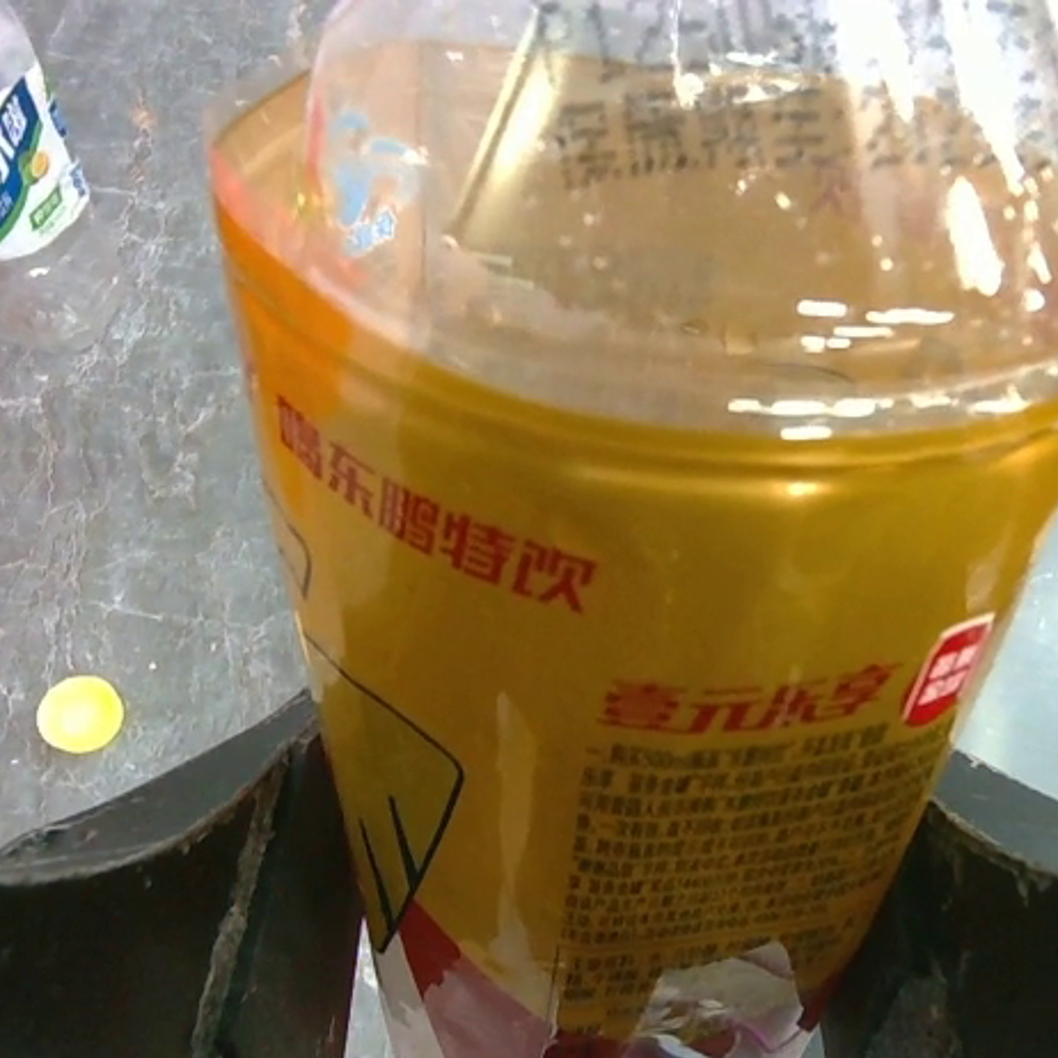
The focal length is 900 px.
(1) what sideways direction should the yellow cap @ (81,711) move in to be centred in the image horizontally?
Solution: Right.
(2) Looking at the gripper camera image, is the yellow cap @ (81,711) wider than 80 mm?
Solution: No.
